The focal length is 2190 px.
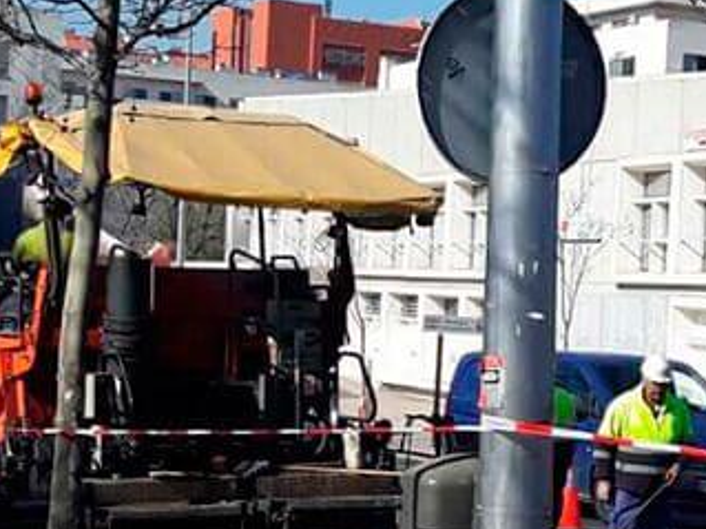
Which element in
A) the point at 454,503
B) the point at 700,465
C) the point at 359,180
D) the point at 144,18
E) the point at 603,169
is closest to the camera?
the point at 454,503

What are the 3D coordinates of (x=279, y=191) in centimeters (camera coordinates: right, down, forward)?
(-43, -43, 1289)

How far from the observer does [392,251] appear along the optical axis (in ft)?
184

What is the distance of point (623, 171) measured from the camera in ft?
158

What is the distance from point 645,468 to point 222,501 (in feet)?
8.63

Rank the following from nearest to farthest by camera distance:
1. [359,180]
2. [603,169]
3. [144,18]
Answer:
[144,18]
[359,180]
[603,169]

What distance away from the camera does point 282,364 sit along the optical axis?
14.1m

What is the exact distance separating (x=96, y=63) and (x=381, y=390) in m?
41.4

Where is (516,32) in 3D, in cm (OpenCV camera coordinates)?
(44, -62, 590)

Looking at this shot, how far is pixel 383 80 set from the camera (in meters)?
63.2

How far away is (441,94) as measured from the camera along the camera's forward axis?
6197 millimetres

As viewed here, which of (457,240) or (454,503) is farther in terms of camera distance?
(457,240)

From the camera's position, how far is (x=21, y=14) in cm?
965

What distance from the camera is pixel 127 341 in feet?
43.6

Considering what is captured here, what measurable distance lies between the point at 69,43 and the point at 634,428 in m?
4.86

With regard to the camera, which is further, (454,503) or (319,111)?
(319,111)

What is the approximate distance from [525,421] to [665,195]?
137 ft

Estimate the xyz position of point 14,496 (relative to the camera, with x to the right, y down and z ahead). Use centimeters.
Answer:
(-202, 139, 1309)

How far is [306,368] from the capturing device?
14.2 m

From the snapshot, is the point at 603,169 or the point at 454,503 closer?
the point at 454,503

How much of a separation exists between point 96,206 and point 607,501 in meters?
6.35

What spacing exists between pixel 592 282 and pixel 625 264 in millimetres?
1201

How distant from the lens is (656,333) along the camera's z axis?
47.2 metres
